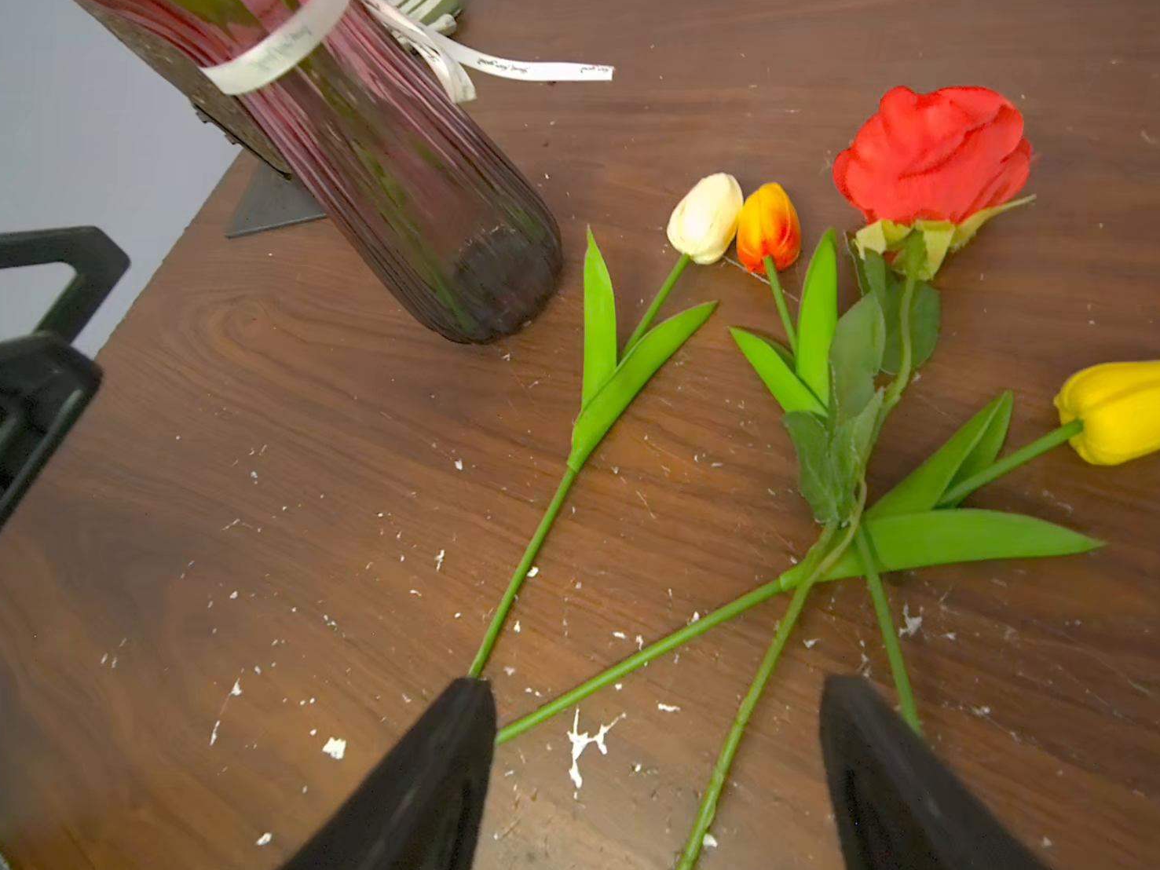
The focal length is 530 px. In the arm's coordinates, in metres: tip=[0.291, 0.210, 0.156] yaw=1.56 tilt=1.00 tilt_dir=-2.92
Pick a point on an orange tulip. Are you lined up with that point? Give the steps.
Orange tulip: at (769, 217)
Going straight down, the gripper lands at: (752, 711)
Error right in the picture ≈ 0.035 m
Error up in the picture ≈ 0.211 m
Picture right, in the arm's axes = (cos(yaw), sin(yaw)) = (cos(1.56), sin(1.56)) = (0.011, 1.000)
Picture up, in the arm's axes = (-sin(yaw), cos(yaw)) = (-1.000, 0.011)
Move = error right · picture right + error up · picture up = 0.035 · (0.011, 1.000) + 0.211 · (-1.000, 0.011) = (-0.211, 0.037) m
Target = tip + move = (0.291, 0.210) + (-0.211, 0.037) = (0.080, 0.247) m
Distance to move = √((-0.211)² + 0.037²) = 0.214 m
Lined up (within 0.02 m)? 0.214 ≥ 0.02, so no
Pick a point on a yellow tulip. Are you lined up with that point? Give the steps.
Yellow tulip: at (1146, 407)
Going straight down, the gripper lands at: (752, 711)
Error right in the picture ≈ 0.149 m
Error up in the picture ≈ 0.087 m
Picture right, in the arm's axes = (cos(yaw), sin(yaw)) = (cos(1.56), sin(1.56)) = (0.011, 1.000)
Picture up, in the arm's axes = (-sin(yaw), cos(yaw)) = (-1.000, 0.011)
Move = error right · picture right + error up · picture up = 0.149 · (0.011, 1.000) + 0.087 · (-1.000, 0.011) = (-0.085, 0.150) m
Target = tip + move = (0.291, 0.210) + (-0.085, 0.150) = (0.206, 0.360) m
Distance to move = √((-0.085)² + 0.150²) = 0.172 m
Lined up (within 0.02 m)? 0.172 ≥ 0.02, so no
